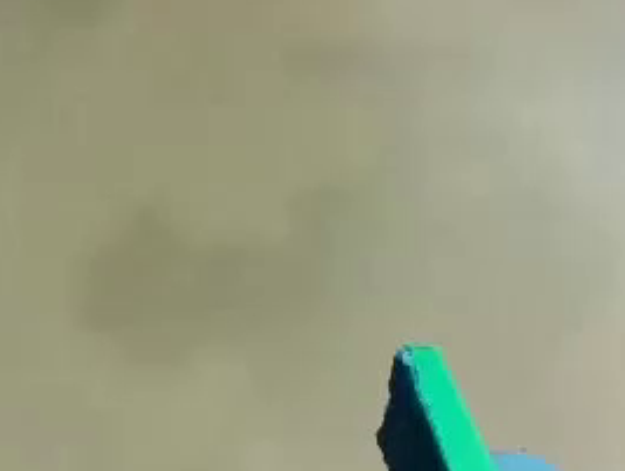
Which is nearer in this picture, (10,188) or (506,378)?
(10,188)

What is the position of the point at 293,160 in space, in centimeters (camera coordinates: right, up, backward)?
(-0.7, 2.9, -32.5)

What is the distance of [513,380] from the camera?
1.173ft

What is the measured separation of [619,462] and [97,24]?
0.995 feet

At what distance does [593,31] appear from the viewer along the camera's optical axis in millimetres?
379

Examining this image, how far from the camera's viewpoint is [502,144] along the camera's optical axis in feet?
1.175

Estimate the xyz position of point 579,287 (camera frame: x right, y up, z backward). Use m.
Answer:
(0.120, -0.024, -0.371)

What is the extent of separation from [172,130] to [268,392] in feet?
0.344

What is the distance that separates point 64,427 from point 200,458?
0.052 metres

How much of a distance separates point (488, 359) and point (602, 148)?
0.111m

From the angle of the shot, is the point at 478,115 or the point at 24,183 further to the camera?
the point at 478,115

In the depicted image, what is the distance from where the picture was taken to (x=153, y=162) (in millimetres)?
306

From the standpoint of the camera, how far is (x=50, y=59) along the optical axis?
29.4 centimetres

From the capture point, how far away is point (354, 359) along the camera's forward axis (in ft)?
1.088

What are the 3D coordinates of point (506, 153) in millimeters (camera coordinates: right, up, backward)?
(84, 34, -359)

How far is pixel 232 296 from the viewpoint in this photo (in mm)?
315

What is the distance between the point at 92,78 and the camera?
11.77 inches

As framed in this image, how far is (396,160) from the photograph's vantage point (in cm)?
34.0

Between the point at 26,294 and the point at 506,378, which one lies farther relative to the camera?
the point at 506,378

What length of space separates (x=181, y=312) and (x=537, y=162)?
168 millimetres

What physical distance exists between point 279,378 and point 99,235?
8.7 cm
